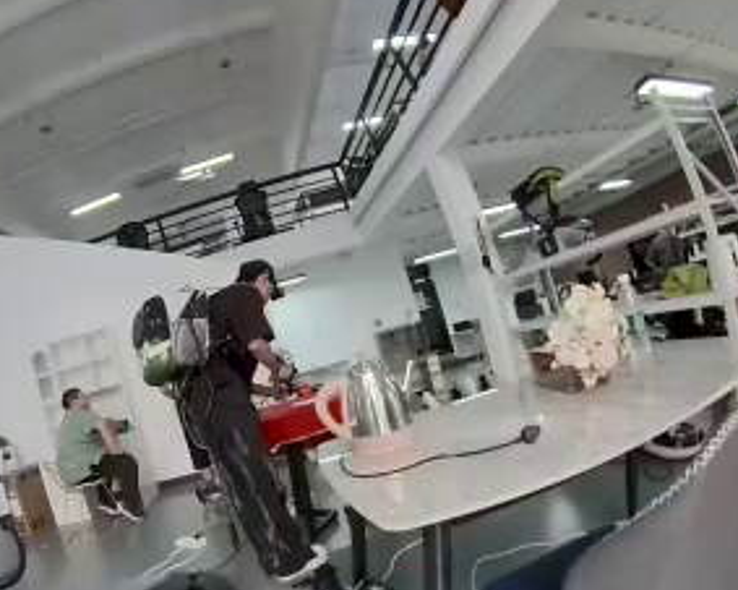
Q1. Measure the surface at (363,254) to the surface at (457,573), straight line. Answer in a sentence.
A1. My estimate is 17.5ft.

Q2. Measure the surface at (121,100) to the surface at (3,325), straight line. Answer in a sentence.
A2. My estimate is 13.8ft.

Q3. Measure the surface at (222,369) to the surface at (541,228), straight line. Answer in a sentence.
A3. My estimate is 8.0ft.

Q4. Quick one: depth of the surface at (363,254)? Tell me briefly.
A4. Maybe 21.3ft.

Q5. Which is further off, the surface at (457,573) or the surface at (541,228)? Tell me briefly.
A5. The surface at (541,228), I'd say.

